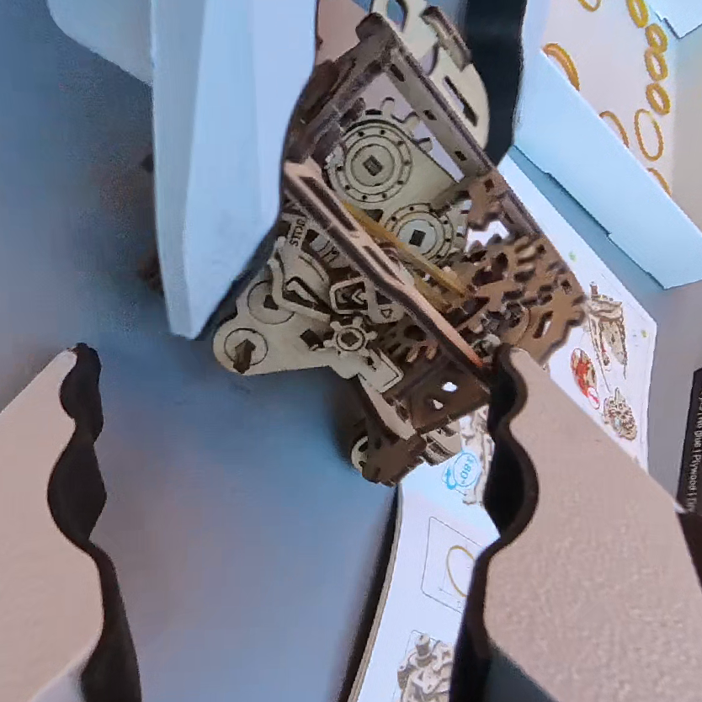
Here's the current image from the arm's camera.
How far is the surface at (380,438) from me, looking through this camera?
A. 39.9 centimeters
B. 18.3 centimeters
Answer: B
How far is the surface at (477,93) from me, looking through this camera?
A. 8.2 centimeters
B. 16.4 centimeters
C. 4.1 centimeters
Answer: B
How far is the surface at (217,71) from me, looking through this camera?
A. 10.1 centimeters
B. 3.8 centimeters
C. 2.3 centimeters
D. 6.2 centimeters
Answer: A
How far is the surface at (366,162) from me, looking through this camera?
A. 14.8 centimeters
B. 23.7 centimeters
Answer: A
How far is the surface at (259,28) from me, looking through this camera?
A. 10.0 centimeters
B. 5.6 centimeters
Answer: A
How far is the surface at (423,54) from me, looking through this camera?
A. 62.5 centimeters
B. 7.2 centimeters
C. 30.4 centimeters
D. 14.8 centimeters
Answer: D
